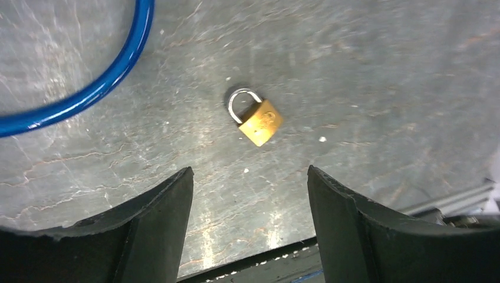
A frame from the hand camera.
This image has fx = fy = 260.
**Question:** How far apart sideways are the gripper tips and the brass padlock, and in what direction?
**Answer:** right by 0.9 cm

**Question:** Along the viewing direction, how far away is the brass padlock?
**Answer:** about 23.7 cm

